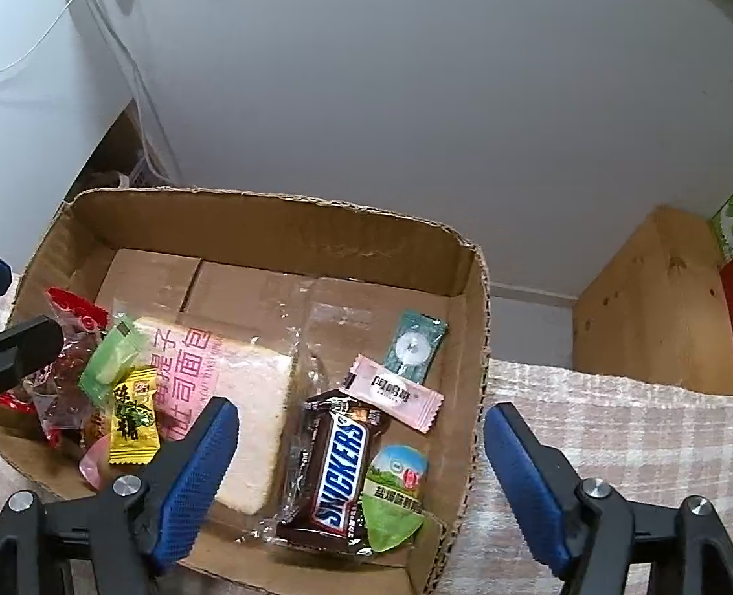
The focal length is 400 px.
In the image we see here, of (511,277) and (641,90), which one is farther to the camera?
(511,277)

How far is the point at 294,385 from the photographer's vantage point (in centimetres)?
18.0

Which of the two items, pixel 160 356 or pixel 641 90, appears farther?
pixel 641 90

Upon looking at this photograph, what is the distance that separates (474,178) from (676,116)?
37.0 centimetres

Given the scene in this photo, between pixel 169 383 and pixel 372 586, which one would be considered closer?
pixel 372 586

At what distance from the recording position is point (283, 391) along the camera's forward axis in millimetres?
173

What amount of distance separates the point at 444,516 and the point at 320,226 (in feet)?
0.490

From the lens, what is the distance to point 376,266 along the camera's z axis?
0.716ft

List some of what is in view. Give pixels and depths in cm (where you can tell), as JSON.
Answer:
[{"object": "teal wrapped sweet", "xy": [414, 345], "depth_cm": 21.1}, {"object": "pink packet", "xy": [398, 394], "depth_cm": 19.7}, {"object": "green jelly cup", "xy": [395, 494], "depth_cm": 16.3}, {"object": "wooden stand", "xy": [660, 306], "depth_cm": 54.1}, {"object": "shallow cardboard box", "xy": [476, 306]}, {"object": "pink-and-white checked cloth", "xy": [615, 429], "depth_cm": 19.5}]

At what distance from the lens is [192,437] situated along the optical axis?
90 mm

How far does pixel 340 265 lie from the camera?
223mm

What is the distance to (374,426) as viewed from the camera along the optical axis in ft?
0.614

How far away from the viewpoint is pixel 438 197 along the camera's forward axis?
71.4 centimetres

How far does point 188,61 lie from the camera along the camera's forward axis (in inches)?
19.61

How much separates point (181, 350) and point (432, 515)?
13.7 centimetres

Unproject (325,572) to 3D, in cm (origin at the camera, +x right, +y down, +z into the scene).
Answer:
(-1.8, 12.2, 14.6)

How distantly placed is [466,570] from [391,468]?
7.8 centimetres

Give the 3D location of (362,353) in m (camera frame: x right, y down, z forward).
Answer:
(-0.002, 0.030, 0.215)
